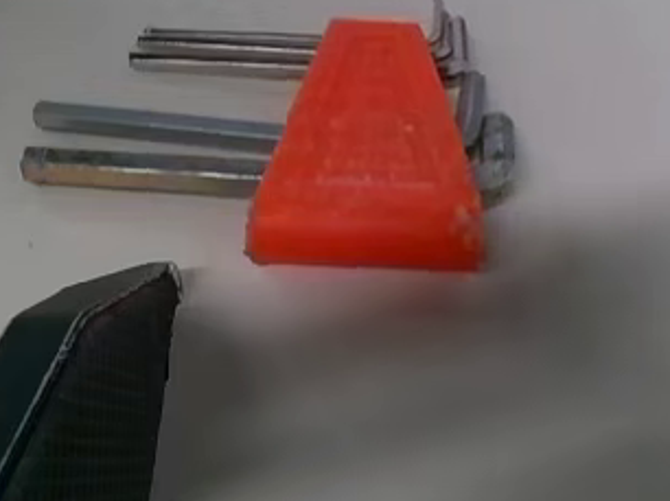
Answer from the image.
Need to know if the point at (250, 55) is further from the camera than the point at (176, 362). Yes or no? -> yes
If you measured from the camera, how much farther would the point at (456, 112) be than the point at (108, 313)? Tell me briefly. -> My estimate is 1.7 inches.
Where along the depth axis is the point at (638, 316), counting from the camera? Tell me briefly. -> That's 4.2 inches.
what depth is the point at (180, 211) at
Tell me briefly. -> Looks like 4.6 inches.
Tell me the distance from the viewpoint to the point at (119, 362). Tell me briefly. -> It's 3.3 inches away.
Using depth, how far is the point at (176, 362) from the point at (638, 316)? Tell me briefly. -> Roughly 2.2 inches in a straight line.
